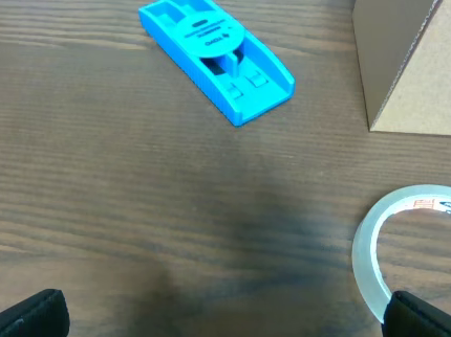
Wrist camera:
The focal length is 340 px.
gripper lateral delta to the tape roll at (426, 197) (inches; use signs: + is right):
+4.7
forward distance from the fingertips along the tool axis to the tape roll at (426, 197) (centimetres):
10.3
